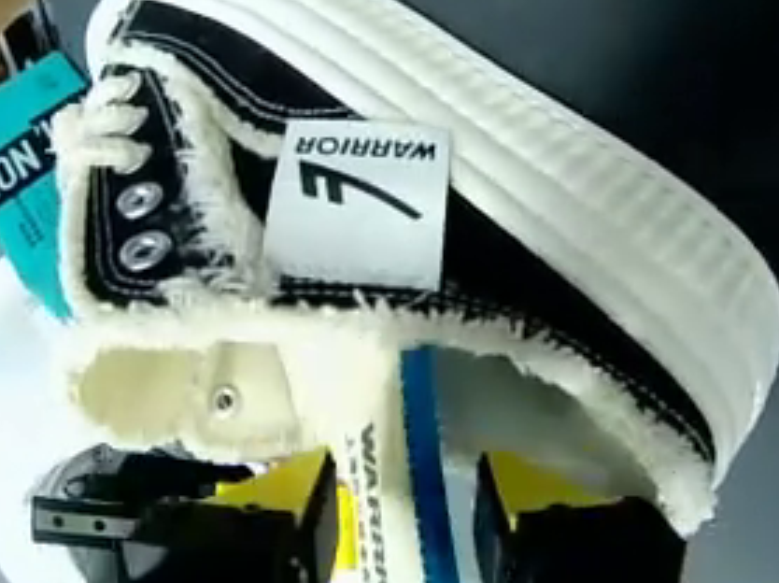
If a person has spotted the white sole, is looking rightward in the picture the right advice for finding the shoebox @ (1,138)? no
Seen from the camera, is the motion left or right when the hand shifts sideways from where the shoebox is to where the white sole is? right
